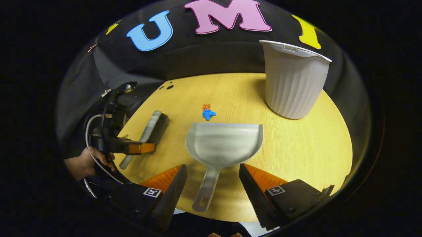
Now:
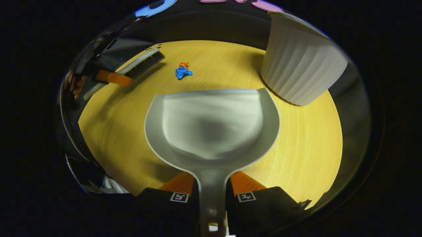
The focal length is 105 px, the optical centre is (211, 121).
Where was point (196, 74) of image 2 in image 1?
[219, 113]
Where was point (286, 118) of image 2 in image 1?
[292, 130]
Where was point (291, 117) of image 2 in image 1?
[296, 129]
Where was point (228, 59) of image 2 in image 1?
[238, 92]
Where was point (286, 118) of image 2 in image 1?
[292, 131]
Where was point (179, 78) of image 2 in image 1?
[207, 119]
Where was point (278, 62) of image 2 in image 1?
[277, 92]
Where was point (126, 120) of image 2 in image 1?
[172, 156]
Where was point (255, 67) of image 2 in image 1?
[261, 95]
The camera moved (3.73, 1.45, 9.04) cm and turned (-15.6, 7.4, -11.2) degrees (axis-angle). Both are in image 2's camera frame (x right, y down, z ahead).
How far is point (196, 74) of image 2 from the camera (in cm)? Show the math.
Match in image 1: (219, 113)
Lens distortion: too large to triangulate
Estimated depth ≈ 25.6 cm
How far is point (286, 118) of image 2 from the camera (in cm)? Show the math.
Match in image 1: (292, 131)
Lens distortion: too large to triangulate
Estimated depth ≈ 20.1 cm
